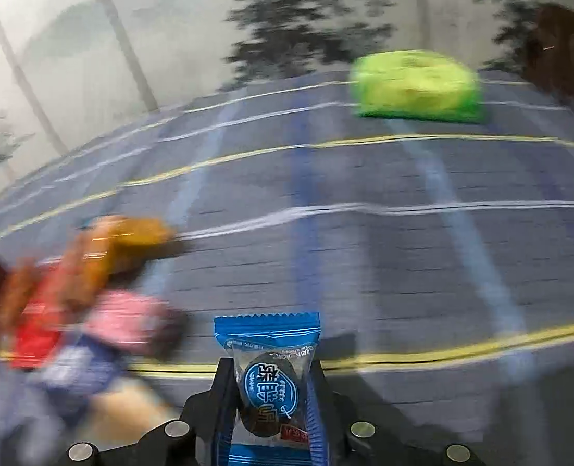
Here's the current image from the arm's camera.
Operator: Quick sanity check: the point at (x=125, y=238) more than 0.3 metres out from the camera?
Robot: no
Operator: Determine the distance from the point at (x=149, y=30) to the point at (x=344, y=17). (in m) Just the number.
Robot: 0.621
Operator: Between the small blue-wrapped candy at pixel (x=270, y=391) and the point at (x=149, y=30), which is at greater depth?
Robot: point at (x=149, y=30)
